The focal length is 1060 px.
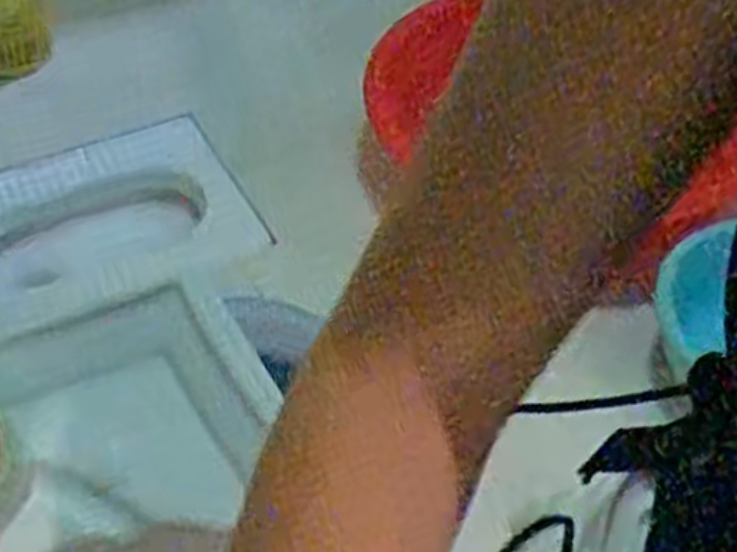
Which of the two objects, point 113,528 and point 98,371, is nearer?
point 113,528

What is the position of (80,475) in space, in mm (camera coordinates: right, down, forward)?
(-149, 104, 541)

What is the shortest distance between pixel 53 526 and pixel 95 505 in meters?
0.02

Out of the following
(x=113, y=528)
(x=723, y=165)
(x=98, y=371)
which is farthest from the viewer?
(x=98, y=371)

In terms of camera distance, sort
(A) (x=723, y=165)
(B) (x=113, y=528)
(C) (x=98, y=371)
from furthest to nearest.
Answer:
(C) (x=98, y=371)
(B) (x=113, y=528)
(A) (x=723, y=165)

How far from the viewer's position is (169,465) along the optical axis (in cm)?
55.4

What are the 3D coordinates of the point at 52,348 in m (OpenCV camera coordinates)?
(-0.176, 0.040, 0.579)

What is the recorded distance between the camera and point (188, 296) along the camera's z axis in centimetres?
62.9

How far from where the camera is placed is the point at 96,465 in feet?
1.79

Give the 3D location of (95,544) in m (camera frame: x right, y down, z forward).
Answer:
(-0.137, 0.135, 0.522)

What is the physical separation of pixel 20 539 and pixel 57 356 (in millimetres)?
110

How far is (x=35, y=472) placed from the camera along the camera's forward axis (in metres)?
0.53

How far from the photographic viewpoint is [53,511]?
0.52 m

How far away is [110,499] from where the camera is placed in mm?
535

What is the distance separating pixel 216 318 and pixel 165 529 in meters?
0.14

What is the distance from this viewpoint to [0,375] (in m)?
0.56

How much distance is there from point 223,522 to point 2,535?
110 mm

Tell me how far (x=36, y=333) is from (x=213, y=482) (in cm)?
13.3

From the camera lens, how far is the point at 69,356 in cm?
58.3

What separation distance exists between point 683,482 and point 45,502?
303 millimetres

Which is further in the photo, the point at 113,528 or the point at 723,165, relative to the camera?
the point at 113,528

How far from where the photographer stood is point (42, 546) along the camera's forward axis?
20.23 inches

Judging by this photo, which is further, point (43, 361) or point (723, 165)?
point (43, 361)
